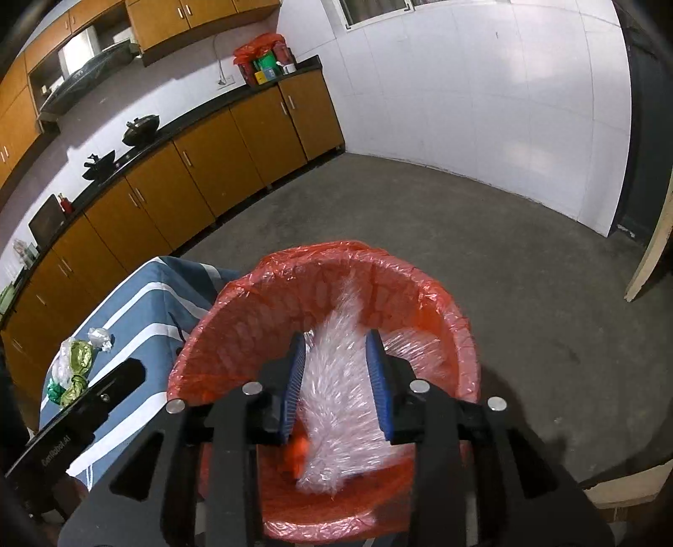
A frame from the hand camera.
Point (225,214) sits 170.3 centimetres from the camera.
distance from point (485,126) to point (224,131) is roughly 150.7 centimetres
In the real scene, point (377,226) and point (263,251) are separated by 58.0 centimetres, point to point.
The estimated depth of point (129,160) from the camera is 109.6 centimetres.
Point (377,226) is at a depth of 116.2 centimetres.
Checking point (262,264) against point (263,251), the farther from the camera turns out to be point (263,251).
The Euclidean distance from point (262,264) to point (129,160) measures 157.4 centimetres.
